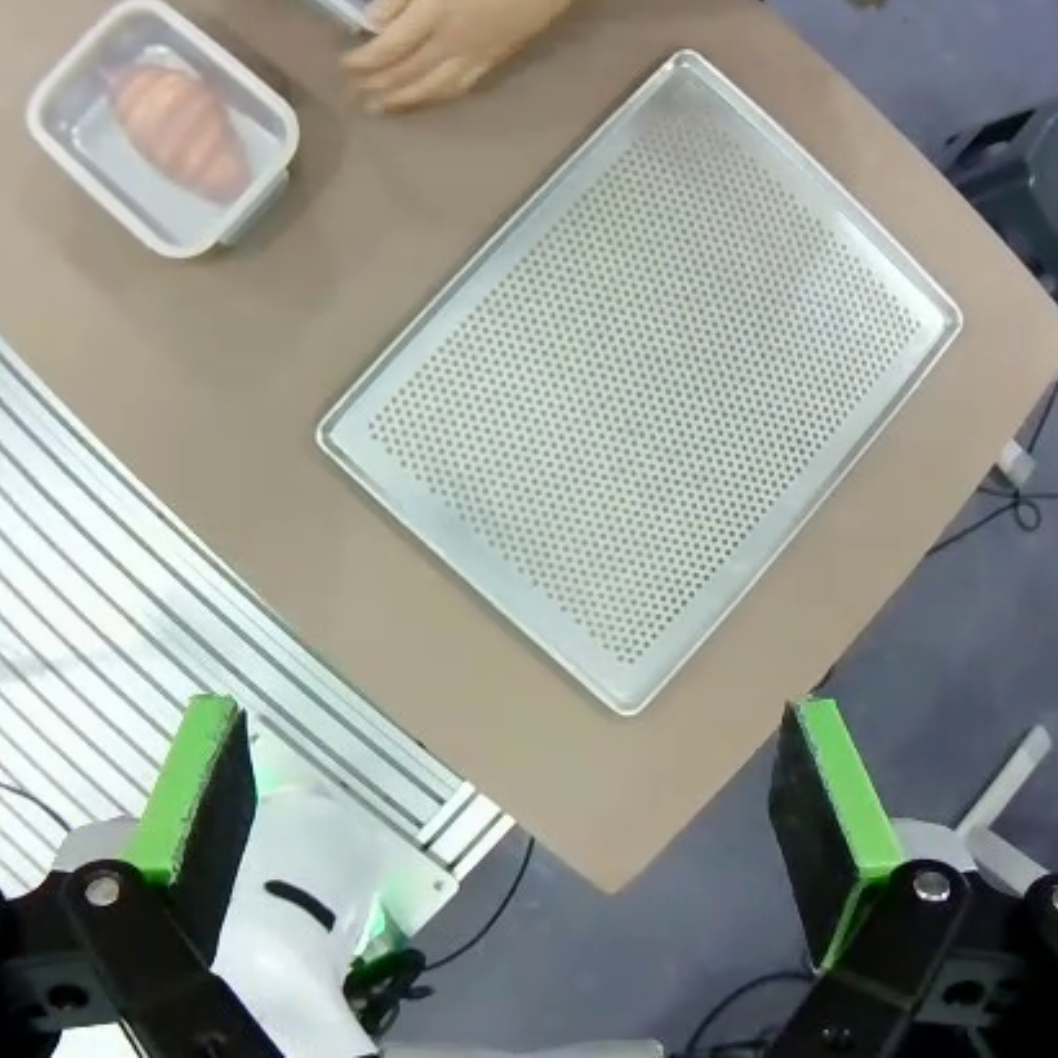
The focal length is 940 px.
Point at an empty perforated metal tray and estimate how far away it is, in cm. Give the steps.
Location: (643, 367)
Edge pixels: (494, 237), (807, 522)
Span in pixels = √((807 − 494)² + (522 − 237)²) = 423 px
Actual span ≈ 30.9 cm
Distance from the camera = focal length × actual span ÷ span in pixels = 940 × 30.9 ÷ 423 = 68.7 cm
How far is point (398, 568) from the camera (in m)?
0.654
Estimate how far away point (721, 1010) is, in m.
1.573
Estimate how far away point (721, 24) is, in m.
0.669
